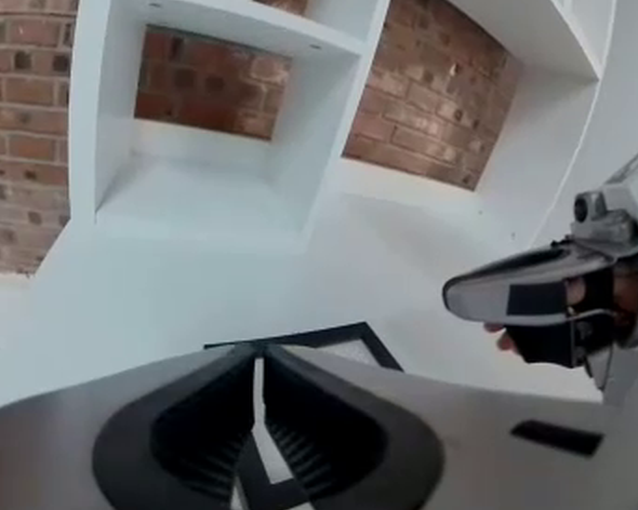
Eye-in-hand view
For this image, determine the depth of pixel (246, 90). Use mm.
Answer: approx. 496 mm
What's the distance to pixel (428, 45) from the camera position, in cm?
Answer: approx. 60.4 cm
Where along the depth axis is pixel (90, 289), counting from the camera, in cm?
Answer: approx. 18.8 cm
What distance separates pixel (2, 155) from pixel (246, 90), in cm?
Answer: approx. 56.0 cm
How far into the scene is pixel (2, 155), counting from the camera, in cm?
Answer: approx. 33.0 cm
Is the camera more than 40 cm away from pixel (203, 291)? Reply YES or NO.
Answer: NO
